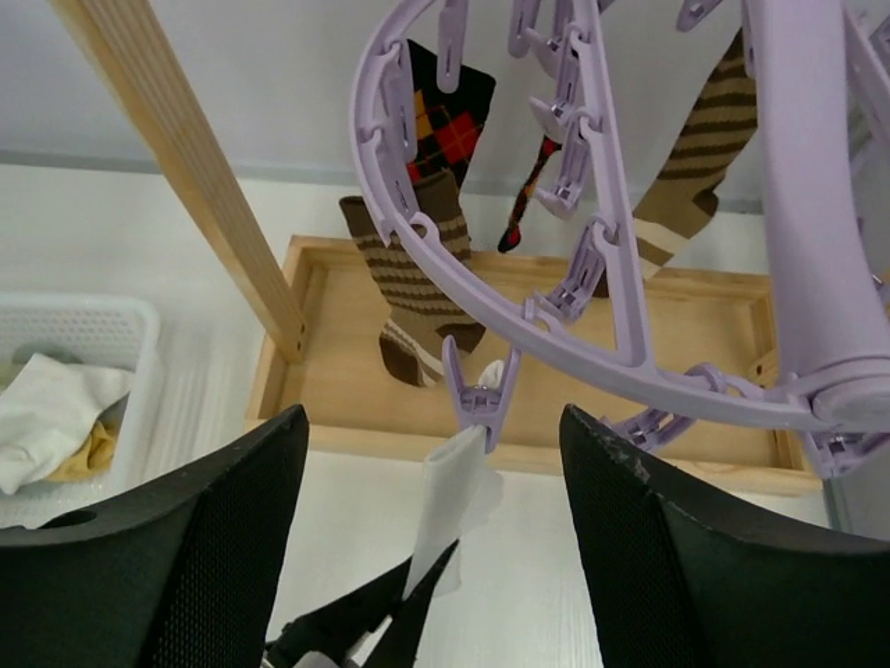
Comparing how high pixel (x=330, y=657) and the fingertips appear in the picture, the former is lower.
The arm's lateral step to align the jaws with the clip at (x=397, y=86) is 1.9 cm left.
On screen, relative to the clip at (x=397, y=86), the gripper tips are lower.
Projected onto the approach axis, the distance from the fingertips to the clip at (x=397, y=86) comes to 18.7 cm.
